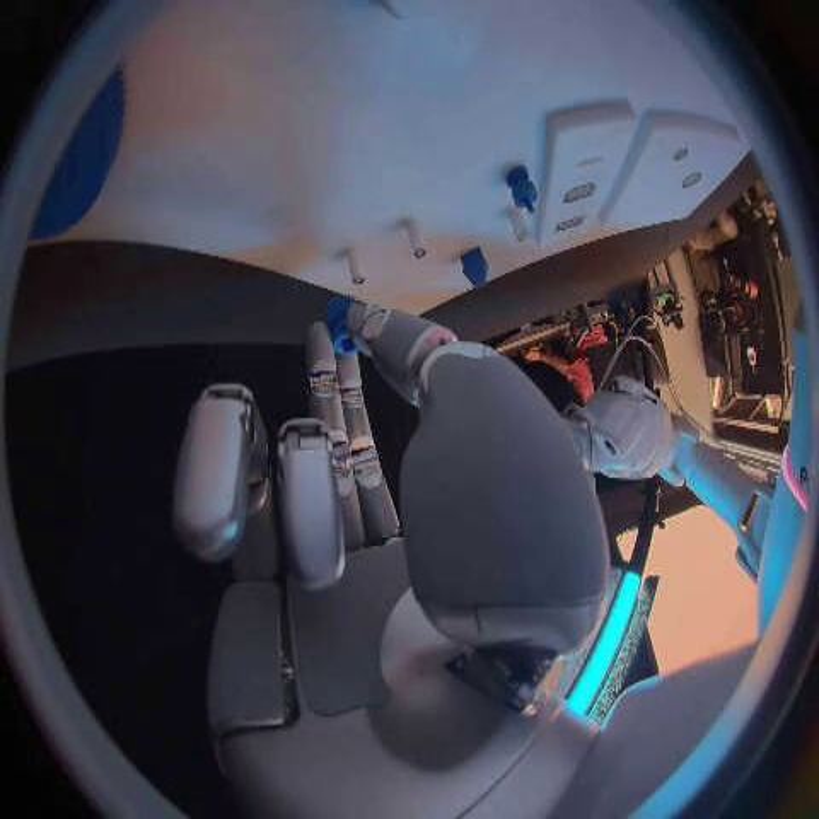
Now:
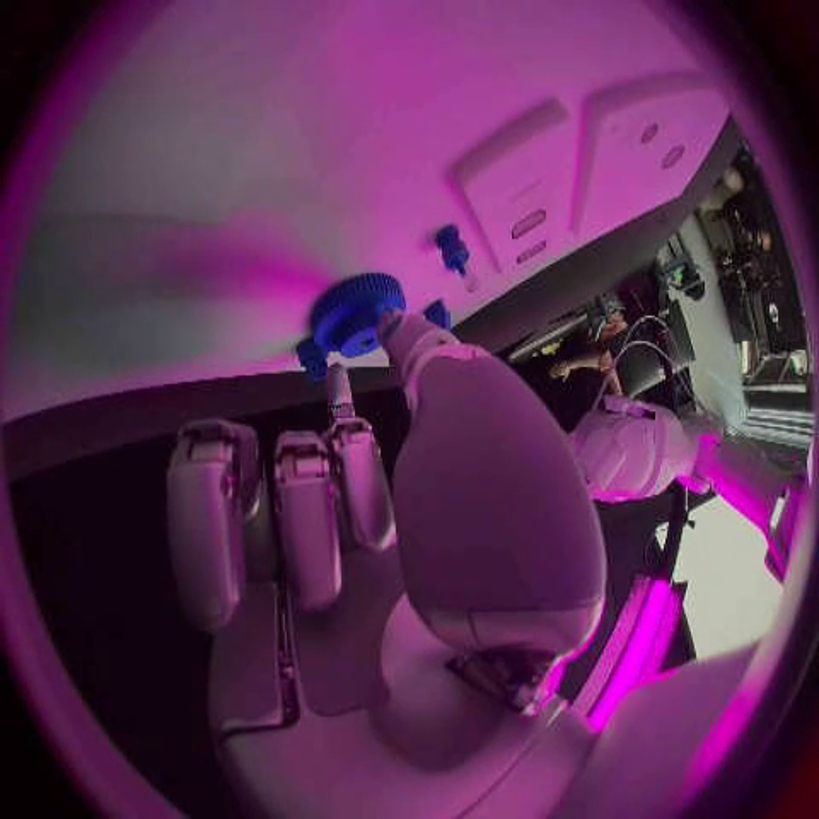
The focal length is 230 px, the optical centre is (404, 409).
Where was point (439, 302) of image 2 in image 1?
[478, 250]
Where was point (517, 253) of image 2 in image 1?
[559, 220]
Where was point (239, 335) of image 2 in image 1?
[293, 200]
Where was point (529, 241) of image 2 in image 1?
[573, 211]
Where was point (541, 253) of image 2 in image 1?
[576, 229]
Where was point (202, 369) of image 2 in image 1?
[227, 240]
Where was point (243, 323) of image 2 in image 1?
[306, 183]
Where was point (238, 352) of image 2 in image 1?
[278, 228]
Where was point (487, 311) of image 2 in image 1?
[506, 280]
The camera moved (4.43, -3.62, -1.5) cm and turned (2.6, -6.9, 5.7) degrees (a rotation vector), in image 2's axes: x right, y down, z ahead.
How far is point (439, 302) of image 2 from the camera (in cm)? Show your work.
In image 1: (478, 250)
Lens distortion: too large to triangulate
Depth ~ 18.3 cm
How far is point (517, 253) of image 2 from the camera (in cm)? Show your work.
In image 1: (559, 220)
Lens distortion: too large to triangulate
Depth ~ 13.8 cm
